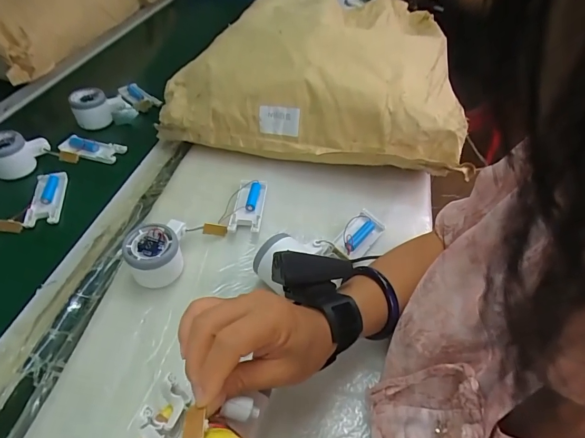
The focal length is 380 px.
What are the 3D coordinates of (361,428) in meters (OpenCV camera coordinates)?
(0.062, 0.188, 0.338)

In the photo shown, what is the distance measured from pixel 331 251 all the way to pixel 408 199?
178 mm

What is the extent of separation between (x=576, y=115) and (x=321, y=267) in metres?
0.840

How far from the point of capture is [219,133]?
22.62 inches

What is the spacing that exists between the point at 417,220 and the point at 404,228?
0.091ft

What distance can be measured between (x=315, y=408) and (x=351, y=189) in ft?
1.021

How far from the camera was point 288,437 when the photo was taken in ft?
1.097

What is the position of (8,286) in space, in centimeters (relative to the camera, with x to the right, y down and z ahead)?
(-37.2, 8.8, 49.2)

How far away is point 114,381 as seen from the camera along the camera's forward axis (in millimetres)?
369

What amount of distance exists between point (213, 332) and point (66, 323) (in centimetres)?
25.0

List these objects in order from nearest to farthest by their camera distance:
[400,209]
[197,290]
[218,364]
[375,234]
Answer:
[218,364] → [197,290] → [375,234] → [400,209]

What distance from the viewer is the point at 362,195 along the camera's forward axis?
1.797ft

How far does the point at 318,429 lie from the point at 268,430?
0.045m

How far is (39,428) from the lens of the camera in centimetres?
33.0

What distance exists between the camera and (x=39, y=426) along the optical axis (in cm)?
33.2

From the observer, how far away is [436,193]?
573 mm

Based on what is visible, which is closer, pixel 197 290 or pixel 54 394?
pixel 54 394

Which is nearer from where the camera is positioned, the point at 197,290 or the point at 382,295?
the point at 382,295

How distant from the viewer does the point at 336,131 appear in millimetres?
527

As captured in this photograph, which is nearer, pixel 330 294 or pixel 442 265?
pixel 442 265

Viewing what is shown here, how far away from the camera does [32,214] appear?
0.511 meters

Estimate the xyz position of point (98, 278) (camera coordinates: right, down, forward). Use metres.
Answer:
(-0.228, 0.070, 0.442)

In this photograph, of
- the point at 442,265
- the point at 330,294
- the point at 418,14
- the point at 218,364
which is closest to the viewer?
the point at 218,364
